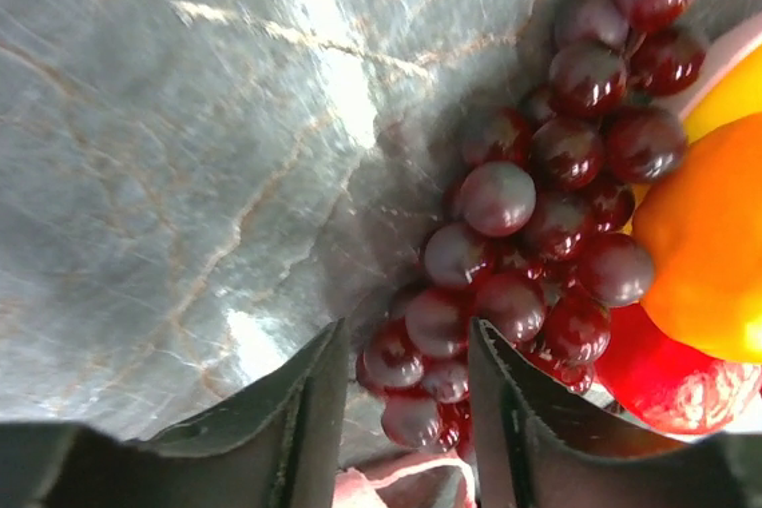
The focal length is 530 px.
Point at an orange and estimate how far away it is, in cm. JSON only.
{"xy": [735, 229], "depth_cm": 13.6}
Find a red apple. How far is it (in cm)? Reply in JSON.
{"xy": [682, 391], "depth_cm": 20.9}
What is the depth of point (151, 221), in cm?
12.8
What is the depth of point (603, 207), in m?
0.15
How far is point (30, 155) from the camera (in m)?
0.11
